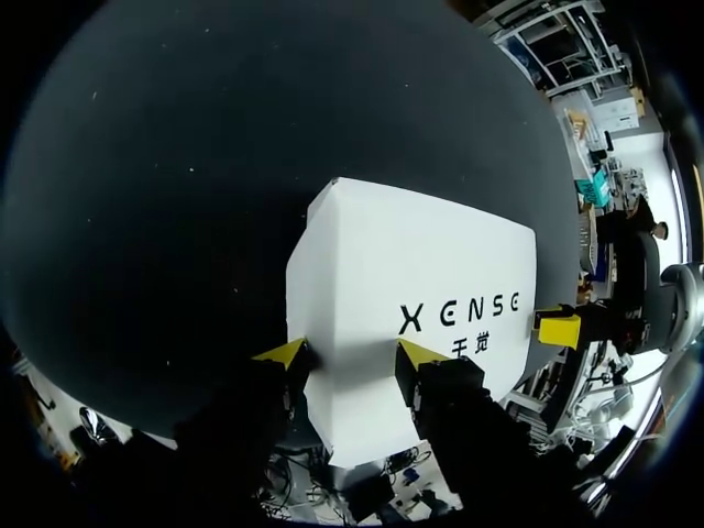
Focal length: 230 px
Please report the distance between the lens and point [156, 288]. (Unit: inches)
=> Looks like 3.8 inches.
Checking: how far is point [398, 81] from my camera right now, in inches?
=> I'd estimate 6.2 inches.
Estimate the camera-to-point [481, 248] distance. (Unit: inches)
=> 5.1 inches.
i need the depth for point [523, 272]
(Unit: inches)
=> Approximately 6.1 inches.
